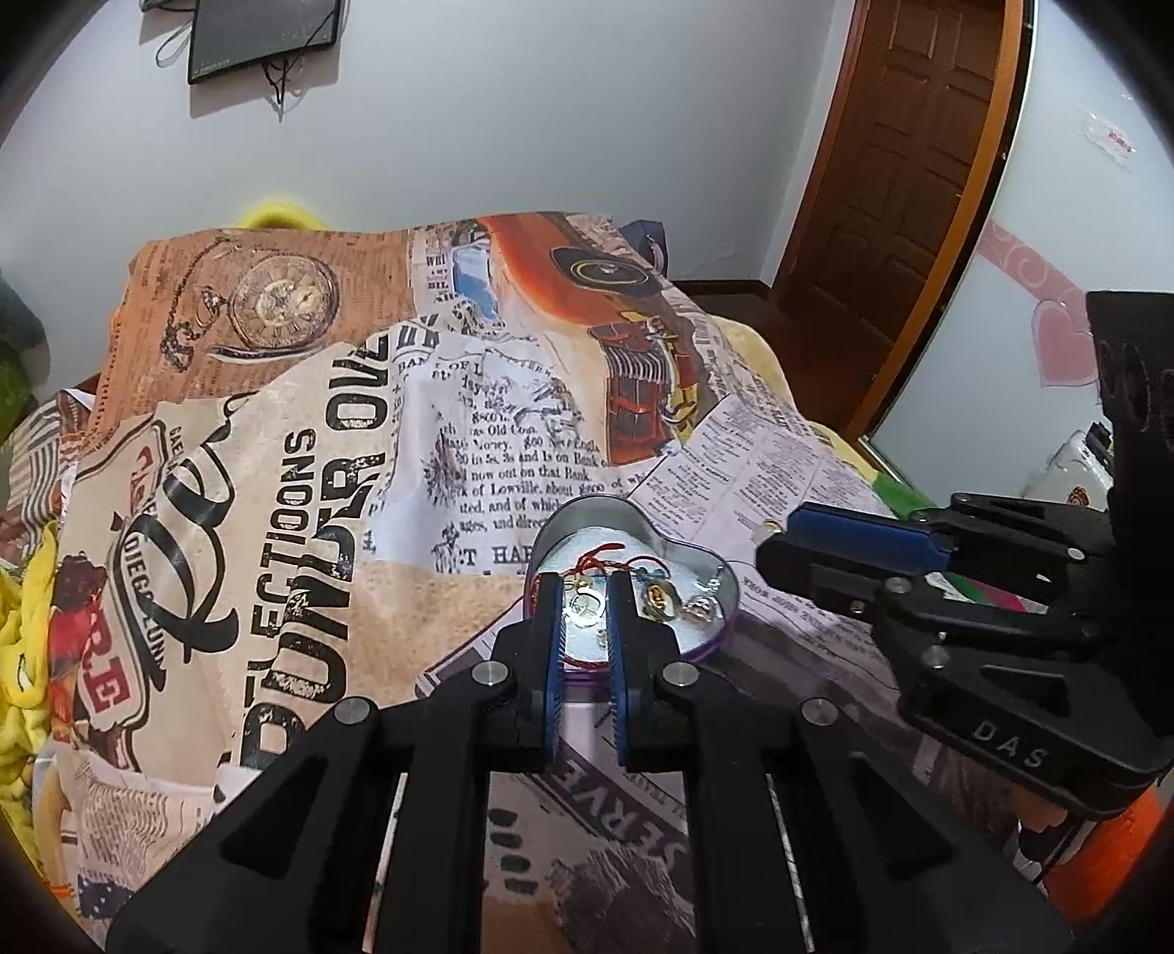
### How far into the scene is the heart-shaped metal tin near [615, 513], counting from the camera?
0.232 m

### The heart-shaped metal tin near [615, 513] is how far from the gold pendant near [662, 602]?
0.054 m

